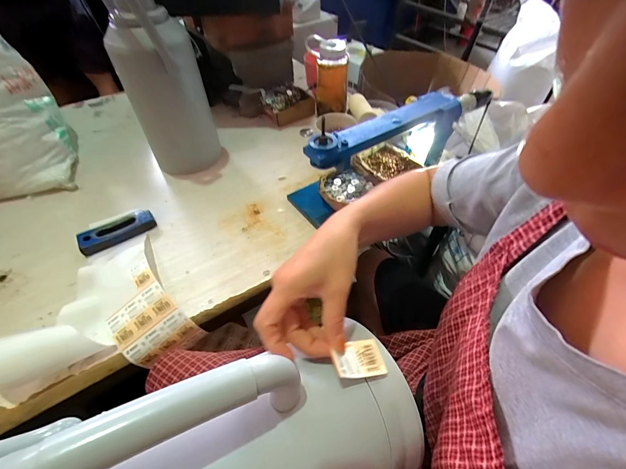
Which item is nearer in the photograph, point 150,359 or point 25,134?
point 150,359

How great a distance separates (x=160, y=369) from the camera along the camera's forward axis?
0.385 m

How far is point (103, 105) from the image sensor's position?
0.969 metres

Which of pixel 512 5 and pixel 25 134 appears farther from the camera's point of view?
pixel 512 5

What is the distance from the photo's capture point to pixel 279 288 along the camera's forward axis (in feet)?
0.849

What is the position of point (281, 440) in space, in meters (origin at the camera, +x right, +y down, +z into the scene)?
(-0.024, 0.160, 0.230)

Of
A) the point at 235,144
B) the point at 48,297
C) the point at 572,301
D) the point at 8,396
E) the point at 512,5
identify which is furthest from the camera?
the point at 512,5

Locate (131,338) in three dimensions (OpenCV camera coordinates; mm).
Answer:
(-282, 162, 462)

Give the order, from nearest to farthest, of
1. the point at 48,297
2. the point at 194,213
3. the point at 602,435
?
the point at 602,435 < the point at 48,297 < the point at 194,213

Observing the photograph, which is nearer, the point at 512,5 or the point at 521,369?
the point at 521,369

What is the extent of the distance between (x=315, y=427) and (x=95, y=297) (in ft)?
1.496

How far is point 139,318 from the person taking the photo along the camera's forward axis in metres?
0.467

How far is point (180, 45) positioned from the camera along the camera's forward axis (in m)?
0.585

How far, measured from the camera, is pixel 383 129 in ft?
1.854

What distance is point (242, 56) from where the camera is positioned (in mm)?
788

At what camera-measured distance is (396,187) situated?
0.393 metres

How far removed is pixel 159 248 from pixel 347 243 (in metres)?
0.463

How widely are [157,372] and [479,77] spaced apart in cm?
189.6

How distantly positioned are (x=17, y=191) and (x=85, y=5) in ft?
3.550

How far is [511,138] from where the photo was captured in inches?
42.36

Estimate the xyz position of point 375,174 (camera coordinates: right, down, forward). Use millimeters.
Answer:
(142, -137, 679)

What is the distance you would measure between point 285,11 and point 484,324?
928mm

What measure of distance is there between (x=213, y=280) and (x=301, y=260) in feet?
1.096
